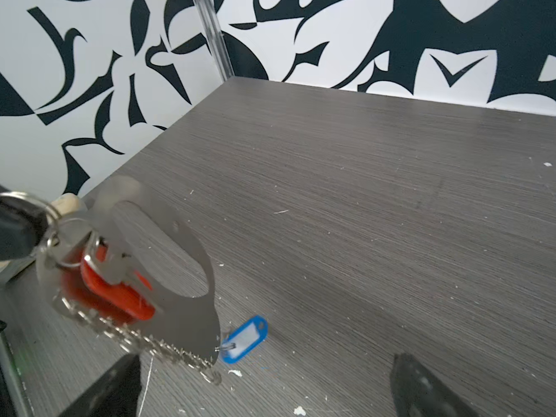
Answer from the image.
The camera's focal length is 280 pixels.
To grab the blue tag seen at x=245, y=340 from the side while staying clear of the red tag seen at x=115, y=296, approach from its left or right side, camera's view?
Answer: right
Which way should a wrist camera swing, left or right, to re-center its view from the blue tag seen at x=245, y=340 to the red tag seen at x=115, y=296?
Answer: left
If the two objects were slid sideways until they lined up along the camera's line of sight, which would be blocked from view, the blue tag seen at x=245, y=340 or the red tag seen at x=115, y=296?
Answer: the blue tag
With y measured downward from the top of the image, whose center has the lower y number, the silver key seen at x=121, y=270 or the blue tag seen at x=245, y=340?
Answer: the silver key
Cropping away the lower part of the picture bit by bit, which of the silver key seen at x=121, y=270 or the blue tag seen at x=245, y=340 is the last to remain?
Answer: the silver key
